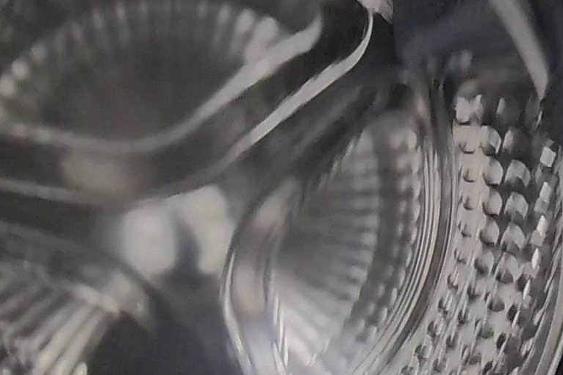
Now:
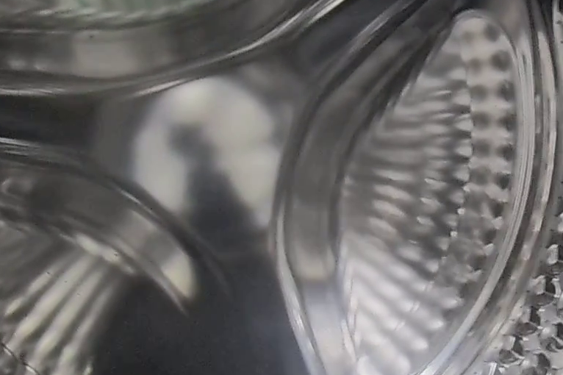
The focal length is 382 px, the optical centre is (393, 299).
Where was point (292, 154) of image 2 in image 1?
[239, 232]
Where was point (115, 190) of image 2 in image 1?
[108, 263]
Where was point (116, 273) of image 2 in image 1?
[107, 315]
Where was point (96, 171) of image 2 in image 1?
[95, 251]
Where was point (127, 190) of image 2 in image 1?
[117, 264]
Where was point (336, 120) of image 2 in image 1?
[270, 207]
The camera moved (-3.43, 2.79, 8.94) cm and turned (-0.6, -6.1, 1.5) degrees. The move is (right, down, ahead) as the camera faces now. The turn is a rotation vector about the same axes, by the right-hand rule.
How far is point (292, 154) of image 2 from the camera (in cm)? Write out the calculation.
Same point in image 1: (239, 232)
Lens distortion: too large to triangulate
Depth ≈ 19.1 cm
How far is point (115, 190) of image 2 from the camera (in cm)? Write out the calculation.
Same point in image 1: (108, 263)
Lens distortion: too large to triangulate
Depth ≈ 16.8 cm
